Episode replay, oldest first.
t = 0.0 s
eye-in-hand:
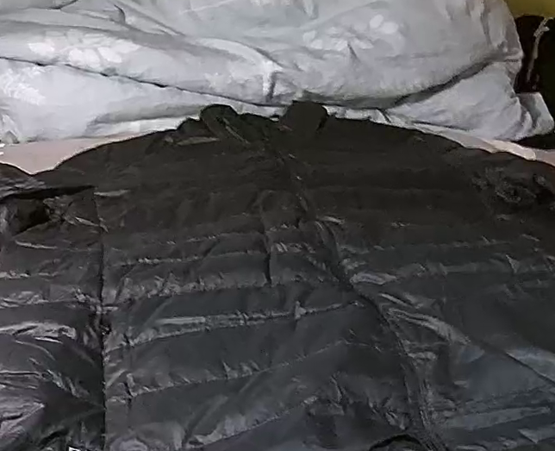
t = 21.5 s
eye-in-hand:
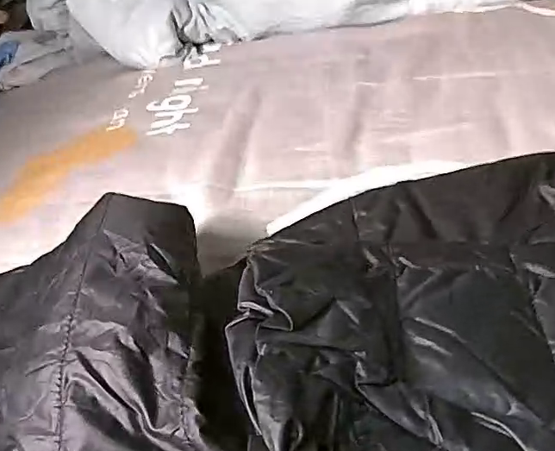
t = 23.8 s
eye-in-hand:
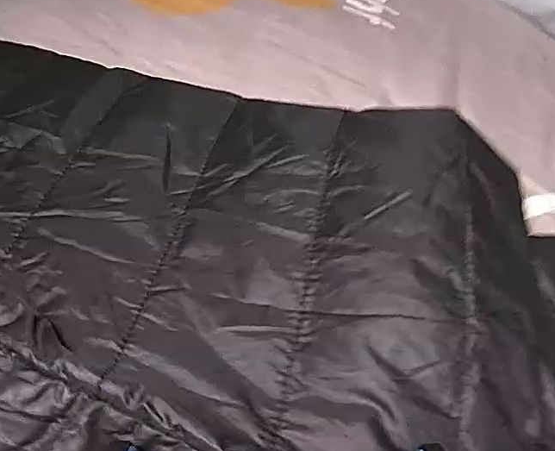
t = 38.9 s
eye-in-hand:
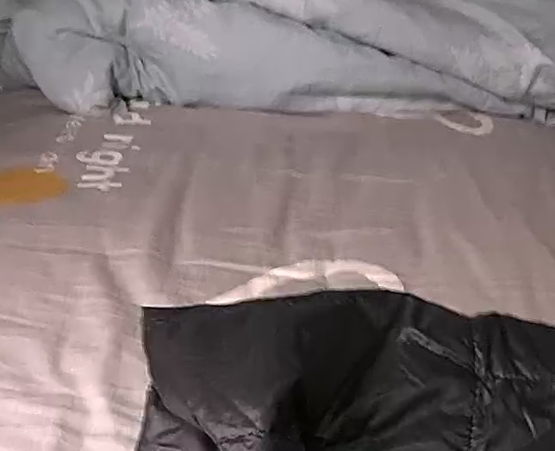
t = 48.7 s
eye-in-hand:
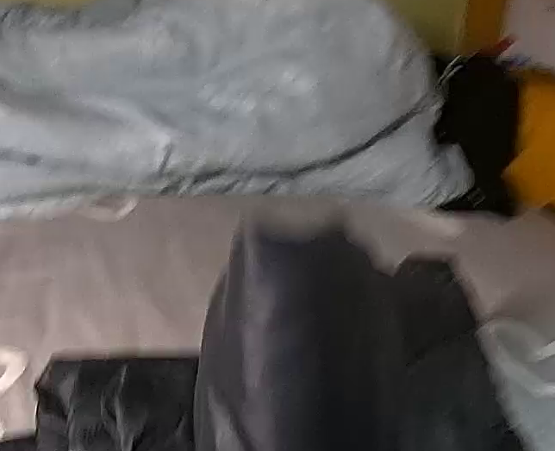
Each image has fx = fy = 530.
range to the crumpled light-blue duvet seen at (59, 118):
581mm
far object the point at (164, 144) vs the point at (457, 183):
the point at (457, 183)
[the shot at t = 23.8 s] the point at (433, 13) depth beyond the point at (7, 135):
206mm
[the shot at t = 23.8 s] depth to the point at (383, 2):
378mm
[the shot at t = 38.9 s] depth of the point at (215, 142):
485mm
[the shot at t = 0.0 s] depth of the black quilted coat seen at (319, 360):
276mm
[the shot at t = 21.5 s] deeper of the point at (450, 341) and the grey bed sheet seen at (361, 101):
the grey bed sheet seen at (361, 101)
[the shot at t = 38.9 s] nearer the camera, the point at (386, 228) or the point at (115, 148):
the point at (386, 228)
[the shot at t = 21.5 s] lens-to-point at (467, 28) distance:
440mm
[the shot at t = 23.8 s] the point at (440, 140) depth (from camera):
189mm
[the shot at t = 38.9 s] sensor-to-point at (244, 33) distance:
499mm
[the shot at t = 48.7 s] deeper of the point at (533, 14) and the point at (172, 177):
the point at (533, 14)
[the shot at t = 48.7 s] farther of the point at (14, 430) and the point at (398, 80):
the point at (398, 80)
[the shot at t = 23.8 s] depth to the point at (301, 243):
172mm
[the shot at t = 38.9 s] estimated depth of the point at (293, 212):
400mm
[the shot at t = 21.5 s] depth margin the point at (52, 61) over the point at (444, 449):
539mm
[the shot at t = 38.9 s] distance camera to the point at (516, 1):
559mm
